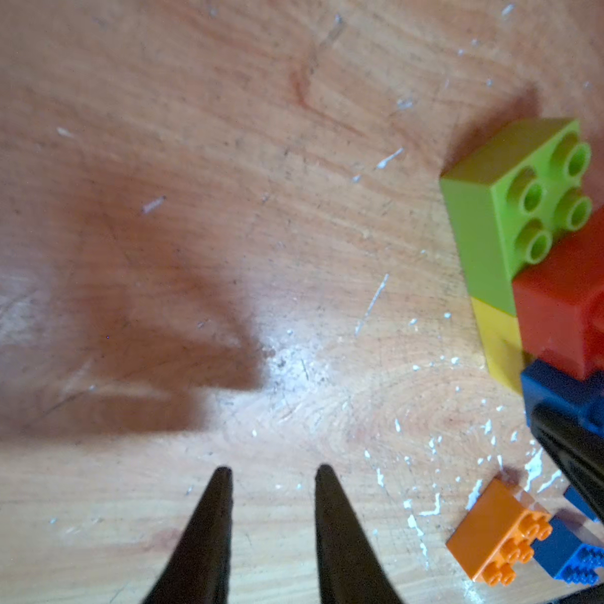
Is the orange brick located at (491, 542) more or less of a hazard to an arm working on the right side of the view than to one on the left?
More.
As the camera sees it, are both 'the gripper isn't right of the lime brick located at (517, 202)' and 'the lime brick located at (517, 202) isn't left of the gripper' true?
Yes.
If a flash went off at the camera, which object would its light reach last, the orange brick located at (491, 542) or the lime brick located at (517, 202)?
The orange brick.
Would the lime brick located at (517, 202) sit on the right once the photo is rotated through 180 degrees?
No.
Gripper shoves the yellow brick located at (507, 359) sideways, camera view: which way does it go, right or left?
Right.
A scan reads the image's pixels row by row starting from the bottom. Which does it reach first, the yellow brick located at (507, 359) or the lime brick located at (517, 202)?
The yellow brick.
